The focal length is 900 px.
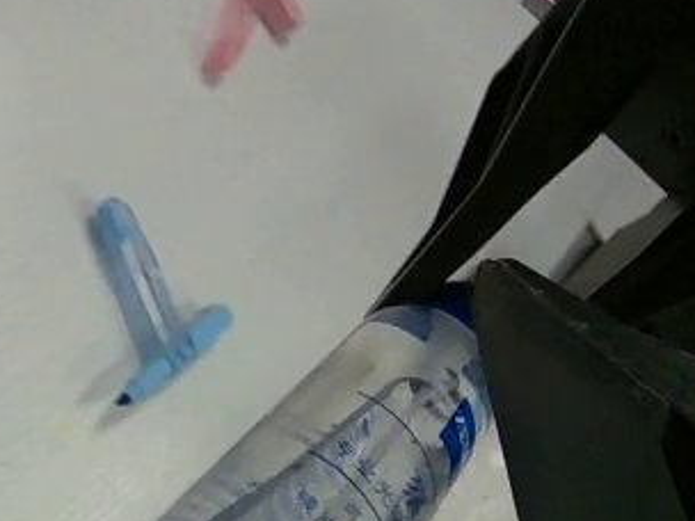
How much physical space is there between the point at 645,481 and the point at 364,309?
0.442m

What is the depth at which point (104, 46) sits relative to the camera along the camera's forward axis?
0.443m

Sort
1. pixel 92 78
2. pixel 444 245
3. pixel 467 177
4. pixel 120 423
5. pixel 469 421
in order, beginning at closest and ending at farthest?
pixel 469 421 < pixel 444 245 < pixel 467 177 < pixel 120 423 < pixel 92 78

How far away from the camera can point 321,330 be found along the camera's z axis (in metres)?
0.503

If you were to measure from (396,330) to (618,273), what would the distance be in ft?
0.144

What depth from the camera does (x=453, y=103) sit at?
2.127ft

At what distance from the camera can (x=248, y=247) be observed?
1.573 ft

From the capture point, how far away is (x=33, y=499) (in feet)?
1.200

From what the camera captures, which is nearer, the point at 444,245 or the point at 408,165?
the point at 444,245

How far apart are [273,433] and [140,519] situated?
289mm

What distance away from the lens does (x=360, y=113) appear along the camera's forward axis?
0.572 metres

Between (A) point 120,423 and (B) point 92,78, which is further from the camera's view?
(B) point 92,78

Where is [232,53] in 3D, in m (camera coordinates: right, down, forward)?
(-0.066, -0.119, 0.501)

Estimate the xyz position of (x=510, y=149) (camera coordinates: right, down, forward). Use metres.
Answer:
(0.031, -0.021, 0.173)

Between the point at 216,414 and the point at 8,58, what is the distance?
0.198 meters

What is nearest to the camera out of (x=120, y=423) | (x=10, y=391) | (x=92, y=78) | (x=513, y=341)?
(x=513, y=341)

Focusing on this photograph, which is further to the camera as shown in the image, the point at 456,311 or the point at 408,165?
the point at 408,165

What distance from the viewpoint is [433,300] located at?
18.7cm

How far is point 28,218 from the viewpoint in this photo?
1.286 feet

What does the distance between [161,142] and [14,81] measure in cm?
8.3

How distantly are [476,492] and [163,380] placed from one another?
0.230m

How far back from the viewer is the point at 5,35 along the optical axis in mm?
404

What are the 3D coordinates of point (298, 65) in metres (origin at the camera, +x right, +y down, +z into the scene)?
(-0.031, -0.120, 0.543)
